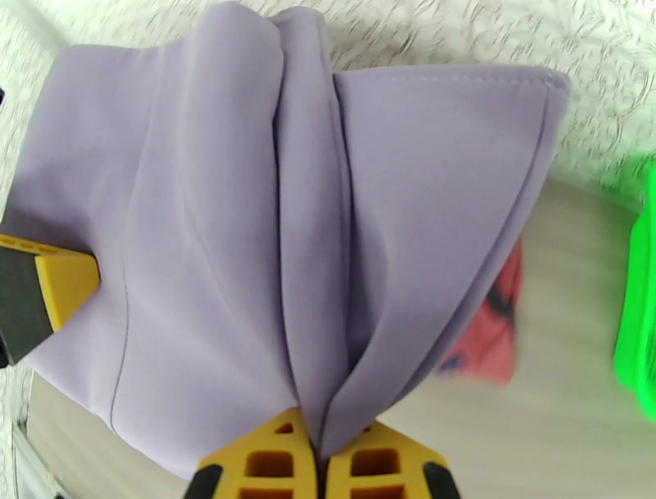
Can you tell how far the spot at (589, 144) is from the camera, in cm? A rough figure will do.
around 28 cm

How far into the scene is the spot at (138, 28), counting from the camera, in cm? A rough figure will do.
around 33 cm

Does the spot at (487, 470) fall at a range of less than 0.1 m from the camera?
nope

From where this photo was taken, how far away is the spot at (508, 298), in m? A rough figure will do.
around 0.28 m

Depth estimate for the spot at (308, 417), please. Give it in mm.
around 82 mm

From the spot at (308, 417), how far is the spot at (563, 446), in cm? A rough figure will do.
around 33 cm

